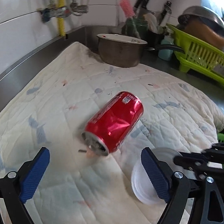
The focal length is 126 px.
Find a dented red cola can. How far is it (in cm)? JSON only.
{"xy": [112, 123], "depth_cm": 18.1}
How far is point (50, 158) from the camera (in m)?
0.205
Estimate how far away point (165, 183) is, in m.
0.063
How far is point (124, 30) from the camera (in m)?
0.467
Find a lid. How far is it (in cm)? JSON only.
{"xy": [141, 184], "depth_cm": 15.7}
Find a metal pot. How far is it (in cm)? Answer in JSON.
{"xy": [120, 50], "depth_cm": 36.2}
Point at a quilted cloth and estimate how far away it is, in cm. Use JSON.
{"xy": [57, 109], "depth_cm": 28.2}
